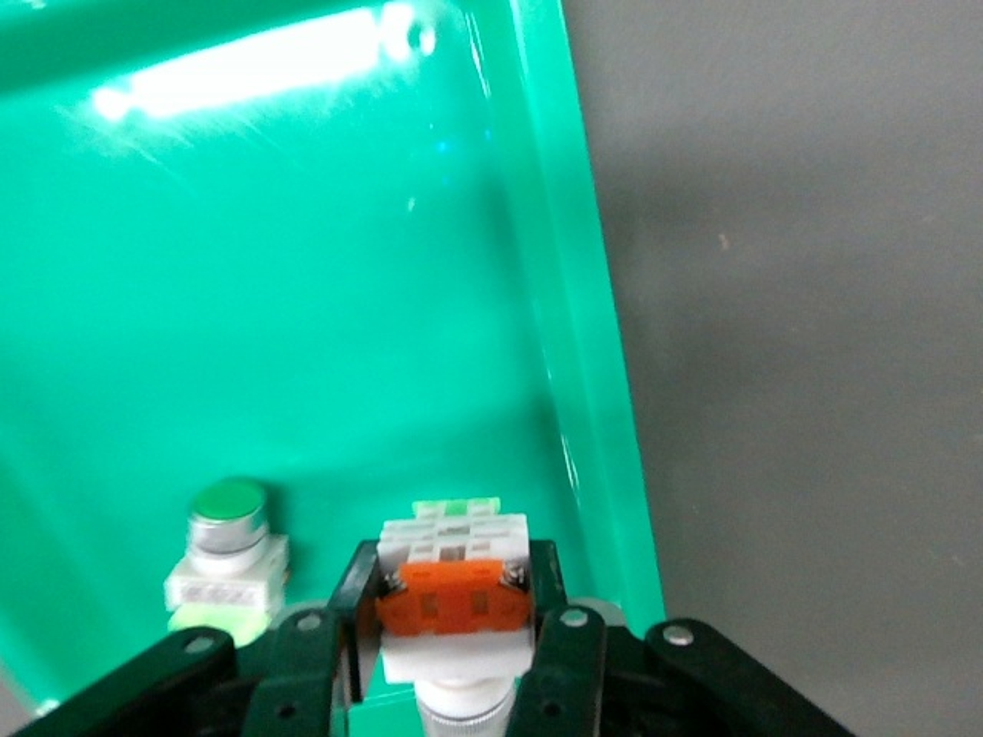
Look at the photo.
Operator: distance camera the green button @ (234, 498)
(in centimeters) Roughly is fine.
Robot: ~23 cm
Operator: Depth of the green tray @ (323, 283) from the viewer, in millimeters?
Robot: ~209 mm
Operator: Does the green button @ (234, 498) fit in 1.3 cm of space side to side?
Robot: No
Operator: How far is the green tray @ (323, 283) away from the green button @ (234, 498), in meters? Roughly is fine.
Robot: ~0.09 m
